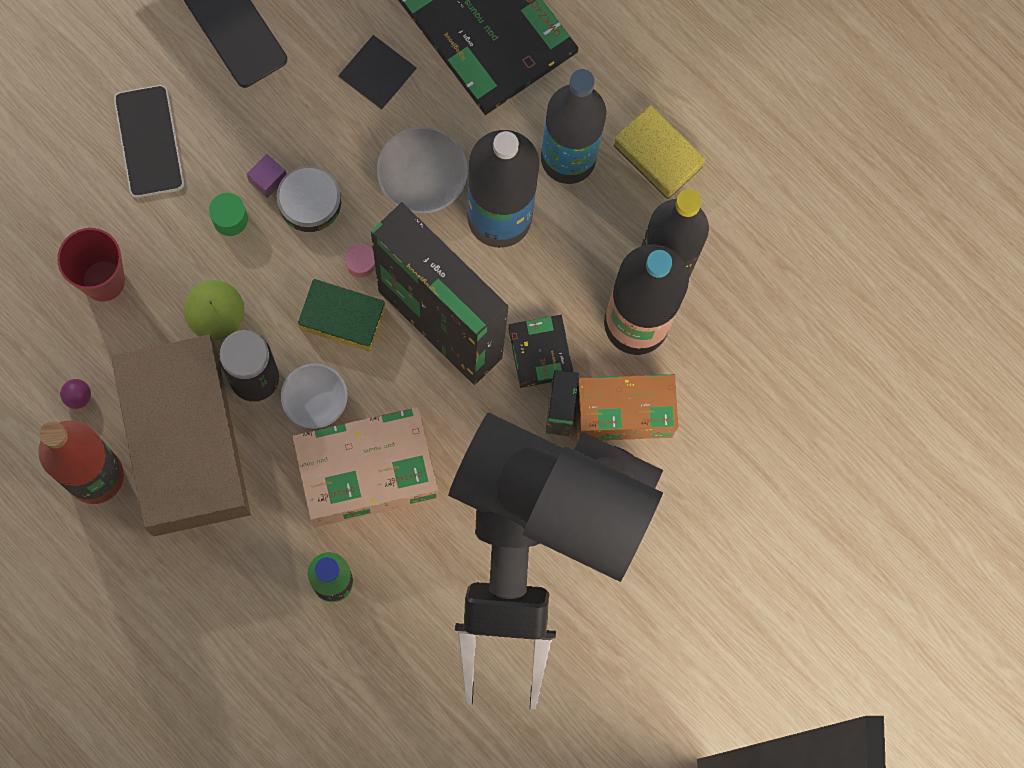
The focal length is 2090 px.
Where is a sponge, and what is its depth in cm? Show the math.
Pixel: (659, 152)
Edge pixels: (630, 123), (688, 180)
Span in pixels = √((688 - 630)² + (180 - 123)²) = 81 px
Physical span ≈ 11.0 cm
Distance = focal length · physical span / span in pixels = 2090 · 11.0 / 81 = 283.8 cm
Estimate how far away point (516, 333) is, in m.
2.765
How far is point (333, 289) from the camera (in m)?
2.761
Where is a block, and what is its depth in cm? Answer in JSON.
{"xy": [266, 175], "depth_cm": 279.1}
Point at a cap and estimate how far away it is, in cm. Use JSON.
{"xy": [360, 260], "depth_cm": 278.2}
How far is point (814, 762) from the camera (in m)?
1.823
